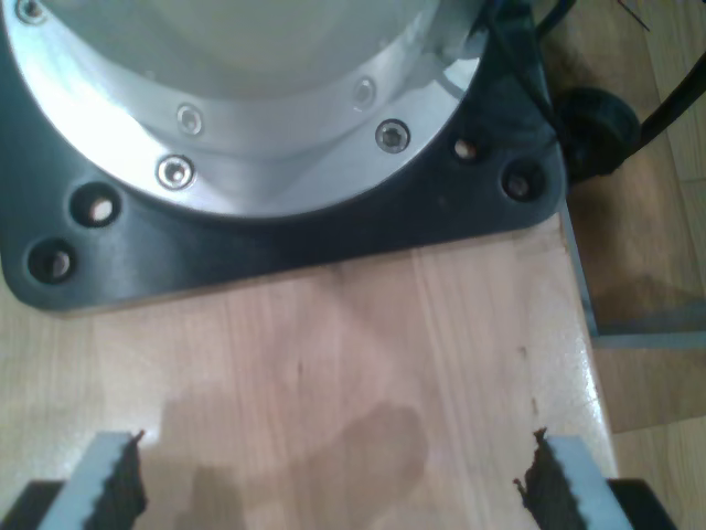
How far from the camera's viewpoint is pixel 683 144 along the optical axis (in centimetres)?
86.5

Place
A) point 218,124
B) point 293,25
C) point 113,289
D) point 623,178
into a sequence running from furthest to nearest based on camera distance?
point 623,178, point 113,289, point 218,124, point 293,25

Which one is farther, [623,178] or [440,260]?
[623,178]

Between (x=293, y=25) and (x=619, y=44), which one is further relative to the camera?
(x=619, y=44)

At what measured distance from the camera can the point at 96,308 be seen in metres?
0.17

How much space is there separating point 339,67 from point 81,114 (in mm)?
87

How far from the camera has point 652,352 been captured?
881mm

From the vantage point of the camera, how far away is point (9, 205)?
170 mm

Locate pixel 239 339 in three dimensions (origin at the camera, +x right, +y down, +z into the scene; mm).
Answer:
(-30, 18, 176)

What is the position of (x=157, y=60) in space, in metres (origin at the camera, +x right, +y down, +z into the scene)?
(-0.026, -0.028, 0.090)

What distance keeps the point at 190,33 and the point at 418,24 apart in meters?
0.04

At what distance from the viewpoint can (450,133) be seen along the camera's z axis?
0.16m

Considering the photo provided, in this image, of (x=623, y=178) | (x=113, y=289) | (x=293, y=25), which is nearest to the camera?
(x=293, y=25)

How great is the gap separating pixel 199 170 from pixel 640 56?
895 millimetres

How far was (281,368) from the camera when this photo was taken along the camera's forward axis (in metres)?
0.18

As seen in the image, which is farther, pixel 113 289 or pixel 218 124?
pixel 113 289

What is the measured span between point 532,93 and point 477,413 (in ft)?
0.28

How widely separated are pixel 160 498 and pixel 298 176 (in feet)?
0.29

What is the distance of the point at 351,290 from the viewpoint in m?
0.18

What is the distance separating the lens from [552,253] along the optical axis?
0.600 ft

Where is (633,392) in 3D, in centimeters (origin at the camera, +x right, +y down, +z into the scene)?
(35.9, 15.7, 87.3)

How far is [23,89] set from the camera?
0.558 ft

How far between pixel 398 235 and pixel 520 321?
0.132 feet
